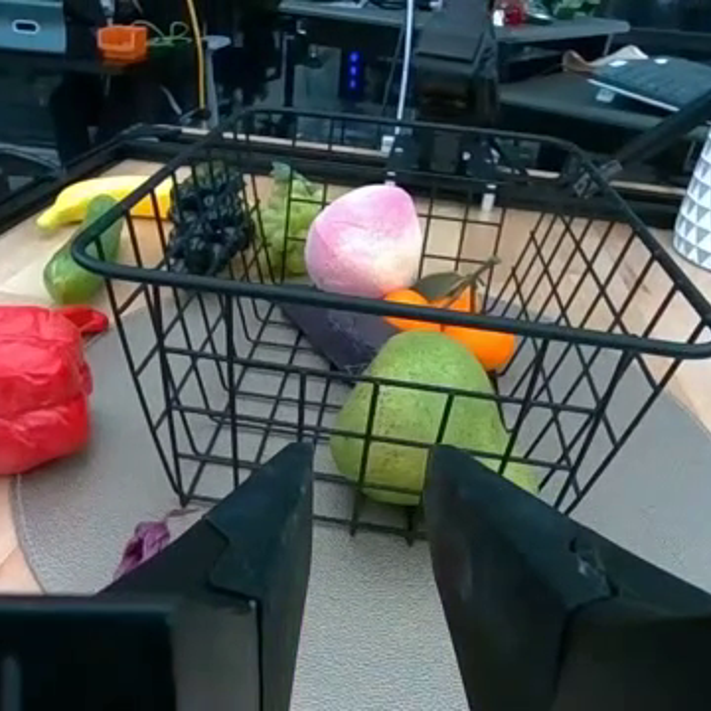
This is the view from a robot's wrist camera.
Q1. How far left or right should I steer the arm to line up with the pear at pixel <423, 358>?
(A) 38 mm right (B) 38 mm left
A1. (A)

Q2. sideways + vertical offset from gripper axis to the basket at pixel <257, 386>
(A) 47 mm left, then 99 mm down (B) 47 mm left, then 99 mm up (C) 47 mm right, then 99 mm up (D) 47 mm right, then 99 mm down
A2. (A)

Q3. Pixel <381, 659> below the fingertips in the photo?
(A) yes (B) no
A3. (A)

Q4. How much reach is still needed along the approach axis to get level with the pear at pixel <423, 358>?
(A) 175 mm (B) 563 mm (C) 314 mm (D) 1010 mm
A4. (A)

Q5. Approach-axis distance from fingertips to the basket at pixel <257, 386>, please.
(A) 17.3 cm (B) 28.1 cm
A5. (B)

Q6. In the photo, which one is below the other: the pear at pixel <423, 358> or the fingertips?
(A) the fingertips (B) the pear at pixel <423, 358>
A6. (A)

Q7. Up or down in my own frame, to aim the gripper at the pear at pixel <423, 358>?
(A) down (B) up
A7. (A)

